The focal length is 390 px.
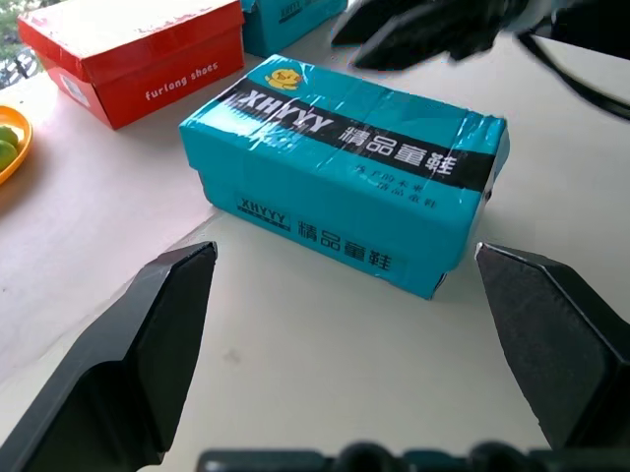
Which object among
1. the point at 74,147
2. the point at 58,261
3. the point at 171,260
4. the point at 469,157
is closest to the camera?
the point at 171,260

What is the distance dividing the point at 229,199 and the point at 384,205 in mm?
152

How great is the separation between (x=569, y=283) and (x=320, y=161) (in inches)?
8.31

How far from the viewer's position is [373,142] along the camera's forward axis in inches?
11.05

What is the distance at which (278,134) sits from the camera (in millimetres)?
290

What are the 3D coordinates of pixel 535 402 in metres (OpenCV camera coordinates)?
(0.044, 0.033, 0.076)

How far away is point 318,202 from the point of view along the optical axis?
28.0 centimetres

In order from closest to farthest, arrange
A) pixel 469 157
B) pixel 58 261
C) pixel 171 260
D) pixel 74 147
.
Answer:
pixel 171 260 → pixel 469 157 → pixel 58 261 → pixel 74 147

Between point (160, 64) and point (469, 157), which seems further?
point (160, 64)

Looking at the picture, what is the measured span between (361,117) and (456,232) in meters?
0.122

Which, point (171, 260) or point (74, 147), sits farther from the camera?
point (74, 147)

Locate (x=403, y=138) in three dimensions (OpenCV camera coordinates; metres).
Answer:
(0.064, -0.073, 0.283)

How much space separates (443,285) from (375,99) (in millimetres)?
161

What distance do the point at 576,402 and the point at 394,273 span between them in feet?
0.748

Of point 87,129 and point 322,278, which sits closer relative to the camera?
point 322,278

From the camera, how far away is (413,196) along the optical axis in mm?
247

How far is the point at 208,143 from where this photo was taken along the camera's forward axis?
0.301 m

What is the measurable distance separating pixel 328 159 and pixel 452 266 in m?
0.111

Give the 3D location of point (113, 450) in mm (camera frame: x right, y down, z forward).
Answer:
(-33, 35, 63)

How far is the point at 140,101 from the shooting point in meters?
0.443

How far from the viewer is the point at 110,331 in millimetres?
63

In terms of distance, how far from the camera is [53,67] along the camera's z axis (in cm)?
45.2

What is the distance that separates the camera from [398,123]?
0.965 ft
